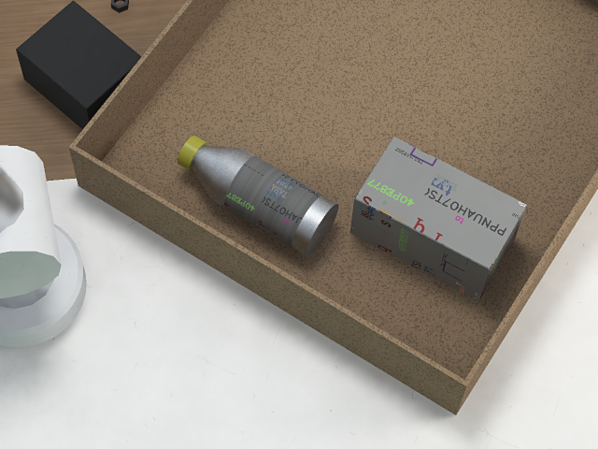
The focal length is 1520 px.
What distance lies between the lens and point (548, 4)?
1.48m

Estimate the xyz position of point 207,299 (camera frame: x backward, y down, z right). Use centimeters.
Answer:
(-134.2, 6.6, -8.1)

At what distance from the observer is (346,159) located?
4.598 feet

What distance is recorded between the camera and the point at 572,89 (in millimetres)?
1439

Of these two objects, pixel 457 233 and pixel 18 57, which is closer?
pixel 457 233

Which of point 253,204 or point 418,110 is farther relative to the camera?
point 418,110

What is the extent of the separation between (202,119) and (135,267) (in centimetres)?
16.0

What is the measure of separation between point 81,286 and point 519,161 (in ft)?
1.37

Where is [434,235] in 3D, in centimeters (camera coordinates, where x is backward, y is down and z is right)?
(-129.2, 0.9, 11.5)

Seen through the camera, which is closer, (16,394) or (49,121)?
(16,394)

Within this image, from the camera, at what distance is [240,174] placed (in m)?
1.33

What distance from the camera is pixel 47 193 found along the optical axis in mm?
1228

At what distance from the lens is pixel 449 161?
1.40 meters

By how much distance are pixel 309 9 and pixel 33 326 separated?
41.8 cm

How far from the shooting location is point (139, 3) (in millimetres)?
1472

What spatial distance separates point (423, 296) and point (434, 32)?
0.906ft

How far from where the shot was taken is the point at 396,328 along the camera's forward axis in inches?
52.41

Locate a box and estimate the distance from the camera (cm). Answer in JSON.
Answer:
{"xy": [76, 63], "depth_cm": 137.7}
